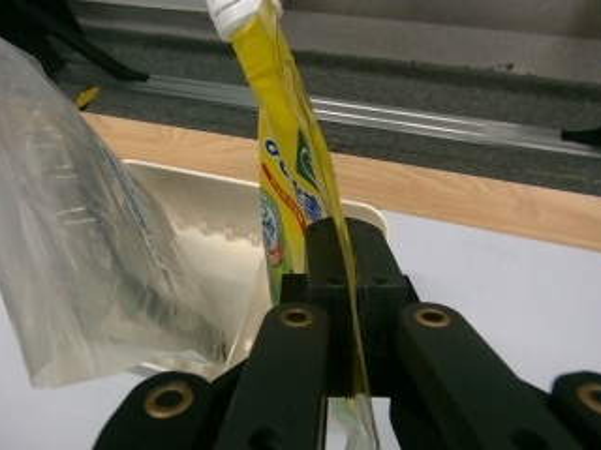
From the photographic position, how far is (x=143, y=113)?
1.36 meters

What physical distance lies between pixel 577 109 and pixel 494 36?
1.216ft

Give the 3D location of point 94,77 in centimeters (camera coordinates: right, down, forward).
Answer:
(-73.3, -52.6, 145.0)

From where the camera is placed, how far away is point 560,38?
1.31 meters

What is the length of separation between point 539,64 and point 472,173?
0.48 metres

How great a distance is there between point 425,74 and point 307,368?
1391 millimetres

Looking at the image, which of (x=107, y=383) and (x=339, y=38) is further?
(x=339, y=38)

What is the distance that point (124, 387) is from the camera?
0.33 metres

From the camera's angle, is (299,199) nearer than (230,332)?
Yes

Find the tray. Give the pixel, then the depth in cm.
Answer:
(190, 199), 35.1 cm

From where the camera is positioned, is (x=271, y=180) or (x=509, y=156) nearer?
(x=271, y=180)

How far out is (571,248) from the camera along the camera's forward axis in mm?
358

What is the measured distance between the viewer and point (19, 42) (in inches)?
52.38

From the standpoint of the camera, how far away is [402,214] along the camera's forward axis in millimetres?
387

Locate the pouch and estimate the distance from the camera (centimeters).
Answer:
(290, 152), 13.1 centimeters

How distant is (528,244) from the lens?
0.36 meters

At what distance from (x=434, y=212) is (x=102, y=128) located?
40.2cm

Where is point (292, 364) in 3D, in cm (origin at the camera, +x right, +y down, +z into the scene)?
(-0.1, 2.1, 6.1)

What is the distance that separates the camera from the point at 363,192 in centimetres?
42.6
